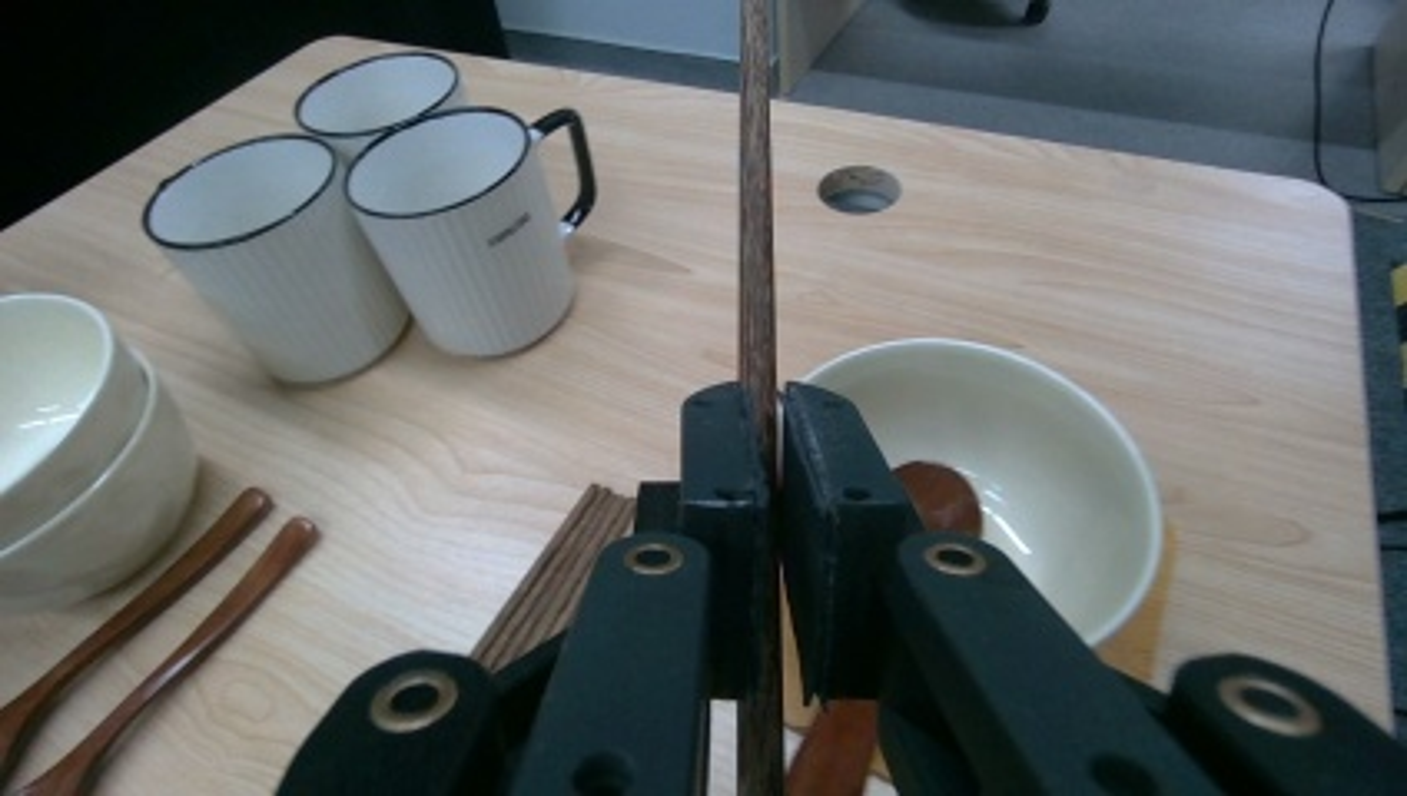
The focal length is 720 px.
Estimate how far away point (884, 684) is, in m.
0.078
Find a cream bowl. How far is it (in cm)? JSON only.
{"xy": [71, 373], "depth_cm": 31.1}
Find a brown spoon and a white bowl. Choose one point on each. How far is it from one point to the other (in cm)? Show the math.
Brown spoon: at (217, 625), depth ~ 28.8 cm
White bowl: at (973, 409), depth ~ 26.9 cm
Offset in the image plane ~ 30.9 cm
Depth offset = 28.8 - 26.9 = 1.9 cm
Straight-line distance = sqrt(offset in the image plane**2 + depth offset**2) = sqrt(30.9**2 + 1.9**2) = 31.0 cm
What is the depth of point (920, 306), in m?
0.368
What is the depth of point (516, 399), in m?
0.358
